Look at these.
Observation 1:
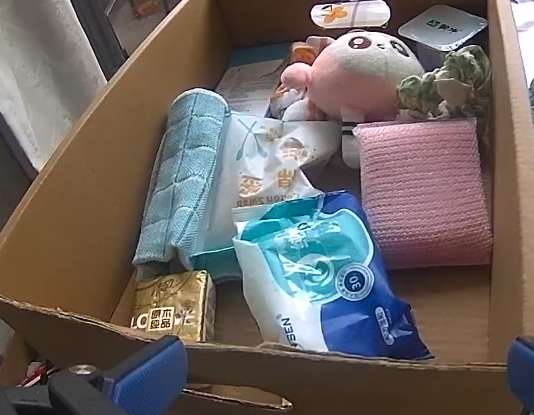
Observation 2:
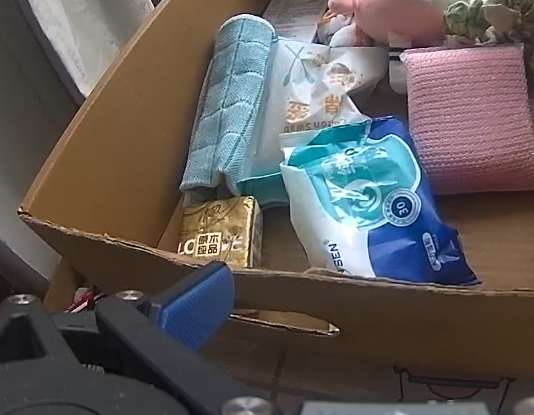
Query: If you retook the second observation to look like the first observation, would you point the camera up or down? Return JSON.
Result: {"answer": "up"}
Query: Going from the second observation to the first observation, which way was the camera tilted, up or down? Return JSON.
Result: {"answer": "up"}
